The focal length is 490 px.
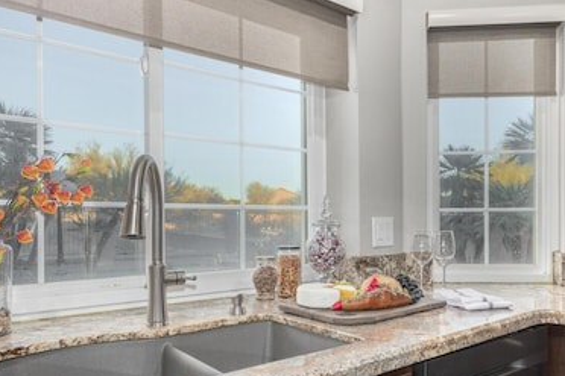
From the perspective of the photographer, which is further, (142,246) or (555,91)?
(555,91)

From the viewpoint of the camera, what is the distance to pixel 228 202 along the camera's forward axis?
1832 mm

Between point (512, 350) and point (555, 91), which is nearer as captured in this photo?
point (512, 350)

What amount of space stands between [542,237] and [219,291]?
4.88 feet

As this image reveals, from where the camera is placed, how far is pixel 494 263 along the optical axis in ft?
7.16

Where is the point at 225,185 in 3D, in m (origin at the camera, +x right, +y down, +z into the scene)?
(-0.21, 0.00, 1.83)

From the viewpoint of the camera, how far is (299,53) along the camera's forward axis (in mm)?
1884

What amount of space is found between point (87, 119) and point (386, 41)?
1.29m

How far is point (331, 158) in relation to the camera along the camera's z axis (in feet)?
6.89

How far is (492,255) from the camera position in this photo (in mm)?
2186

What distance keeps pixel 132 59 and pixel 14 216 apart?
669 mm

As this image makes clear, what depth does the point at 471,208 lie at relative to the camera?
7.28ft

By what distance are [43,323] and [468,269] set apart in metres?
1.73

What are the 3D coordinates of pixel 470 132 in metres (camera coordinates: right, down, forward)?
(0.88, -0.26, 2.25)

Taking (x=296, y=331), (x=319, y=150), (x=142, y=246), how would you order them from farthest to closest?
(x=319, y=150) > (x=142, y=246) > (x=296, y=331)

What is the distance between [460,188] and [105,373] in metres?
1.70

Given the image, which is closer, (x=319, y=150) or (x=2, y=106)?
(x=2, y=106)

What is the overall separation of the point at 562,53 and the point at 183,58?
65.3 inches

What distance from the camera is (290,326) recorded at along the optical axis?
138 centimetres

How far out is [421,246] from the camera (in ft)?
6.21

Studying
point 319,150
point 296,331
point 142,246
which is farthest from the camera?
point 319,150

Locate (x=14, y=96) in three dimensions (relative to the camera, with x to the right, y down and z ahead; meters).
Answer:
(-0.75, -0.25, 1.44)

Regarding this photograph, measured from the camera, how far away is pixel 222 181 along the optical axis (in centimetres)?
182
